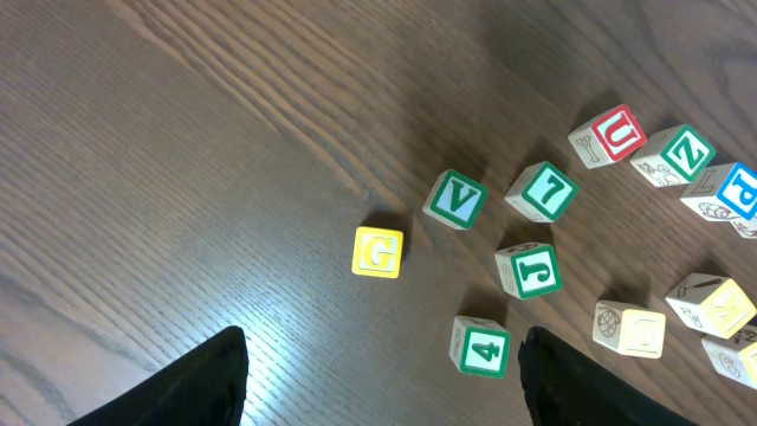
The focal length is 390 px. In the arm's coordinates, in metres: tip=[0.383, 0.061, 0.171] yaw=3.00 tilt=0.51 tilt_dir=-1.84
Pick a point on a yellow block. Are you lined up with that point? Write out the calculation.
Yellow block: at (376, 255)
Where the gripper would land: (361, 278)
Error right in the image: about 0.010 m
Error up in the image: about 0.015 m
Image right, in the arm's axes = (cos(yaw), sin(yaw)) = (cos(3.00), sin(3.00)) = (-0.990, 0.141)
Image up, in the arm's axes = (-sin(yaw), cos(yaw)) = (-0.141, -0.990)
Move = error right * image right + error up * image up = 0.010 * (-0.990, 0.141) + 0.015 * (-0.141, -0.990) = (-0.012, -0.013) m
Goal = tip + move = (0.383, 0.061) + (-0.012, -0.013) = (0.371, 0.048) m
Length of the move = sqrt((-0.012)^2 + (-0.013)^2) = 0.018 m
Lined up (within 0.02 m)? 0.018 < 0.02, so yes
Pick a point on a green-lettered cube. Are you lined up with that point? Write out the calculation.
Green-lettered cube: at (479, 344)
Where the gripper would land: (361, 278)
Error right in the image: about 0.077 m
Error up in the image: about -0.043 m
Image right, in the arm's axes = (cos(yaw), sin(yaw)) = (cos(3.00), sin(3.00)) = (-0.990, 0.141)
Image up, in the arm's axes = (-sin(yaw), cos(yaw)) = (-0.141, -0.990)
Move = error right * image right + error up * image up = 0.077 * (-0.990, 0.141) + (-0.043) * (-0.141, -0.990) = (-0.070, 0.053) m
Goal = tip + move = (0.383, 0.061) + (-0.070, 0.053) = (0.313, 0.114) m
Length of the move = sqrt((-0.070)^2 + 0.053^2) = 0.088 m
Lined up (within 0.02 m)? 0.088 >= 0.02, so no
